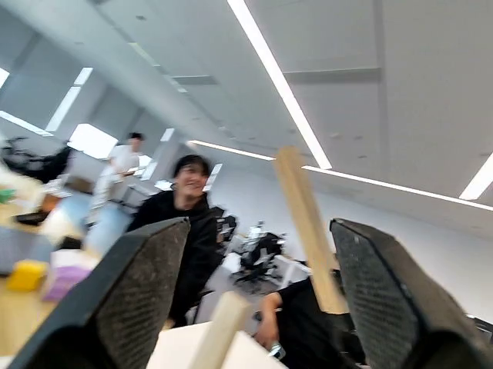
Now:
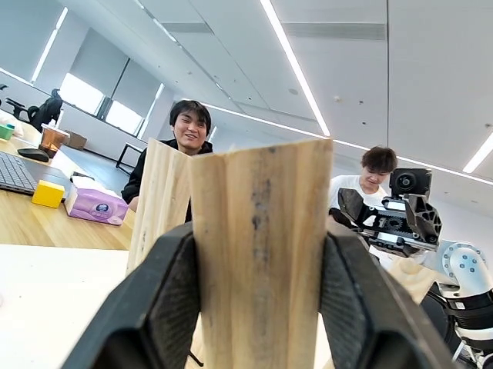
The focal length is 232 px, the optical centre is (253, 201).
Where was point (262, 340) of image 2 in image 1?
out of view
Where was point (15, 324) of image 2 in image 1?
out of view
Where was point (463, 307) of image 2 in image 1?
out of view
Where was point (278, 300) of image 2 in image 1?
out of view
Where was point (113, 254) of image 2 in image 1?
hidden
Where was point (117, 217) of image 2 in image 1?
hidden
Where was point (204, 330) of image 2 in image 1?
out of view
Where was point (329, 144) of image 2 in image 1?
moved
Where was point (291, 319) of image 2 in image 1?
out of view
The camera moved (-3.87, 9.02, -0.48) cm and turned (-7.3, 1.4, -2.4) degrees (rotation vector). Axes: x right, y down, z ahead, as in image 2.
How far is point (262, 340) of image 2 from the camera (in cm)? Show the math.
Match in image 1: out of view, so can't triangulate
Estimated depth ~ 8.0 cm
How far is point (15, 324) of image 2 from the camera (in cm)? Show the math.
Match in image 1: out of view, so can't triangulate
Estimated depth ~ 23.2 cm
